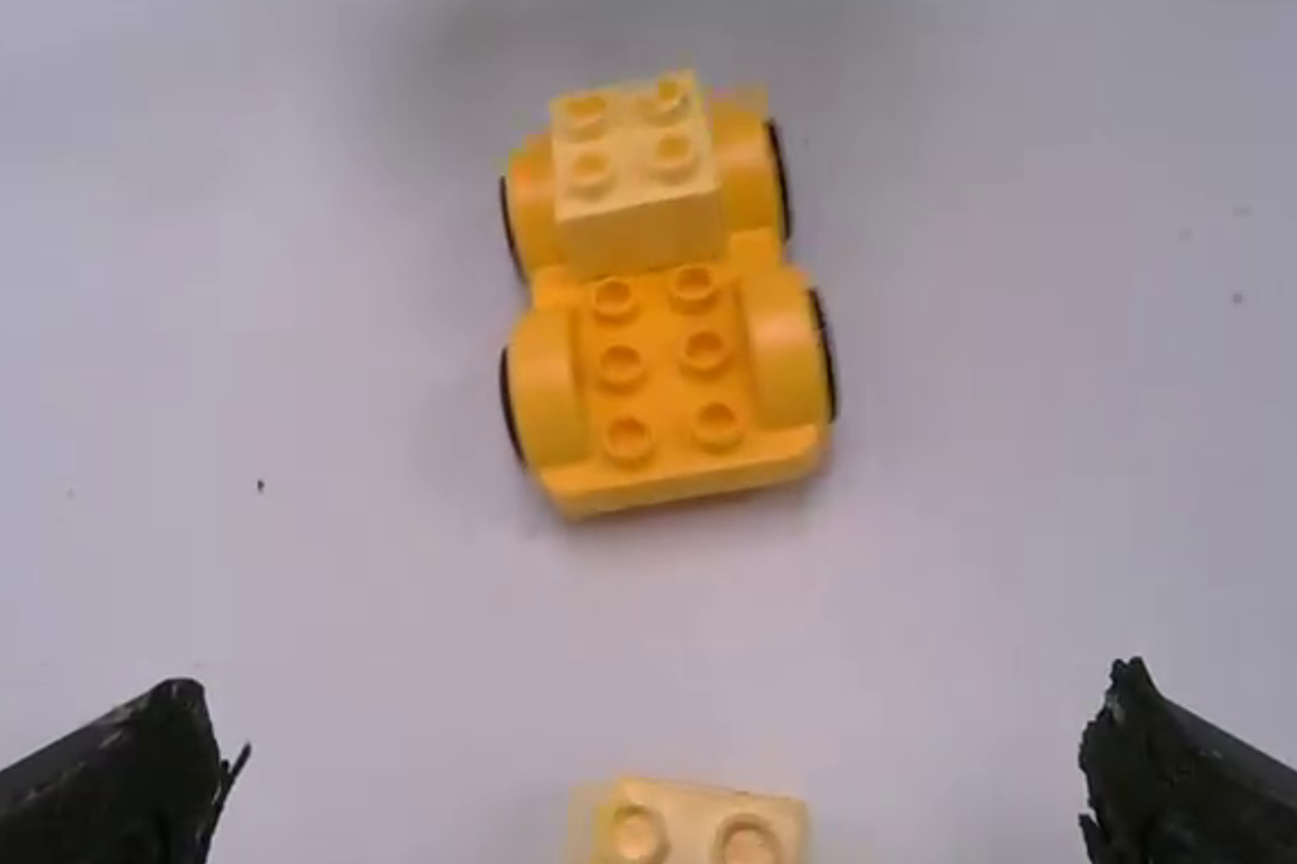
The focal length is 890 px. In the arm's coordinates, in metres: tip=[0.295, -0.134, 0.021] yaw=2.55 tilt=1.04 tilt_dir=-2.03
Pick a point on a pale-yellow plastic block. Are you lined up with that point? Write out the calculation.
Pale-yellow plastic block: pixel (694, 862)
Spot straight below the gripper: (707, 795)
Gap right in the picture ≈ -0.002 m
Gap up in the picture ≈ -0.009 m
Picture right, in the arm's axes = (cos(yaw), sin(yaw)) = (cos(2.55), sin(2.55)) = (-0.830, 0.558)
Picture up, in the arm's axes = (-sin(yaw), cos(yaw)) = (-0.558, -0.830)
Move = gap right * picture right + gap up * picture up = -0.002 * (-0.830, 0.558) + (-0.009) * (-0.558, -0.830) = (0.007, 0.006) m
Target = tip + move = (0.295, -0.134) + (0.007, 0.006) = (0.302, -0.128) m
Distance to move = sqrt(0.007^2 + 0.006^2) = 0.009 m
Lined up (within 0.02 m)? 0.009 < 0.02, so yes
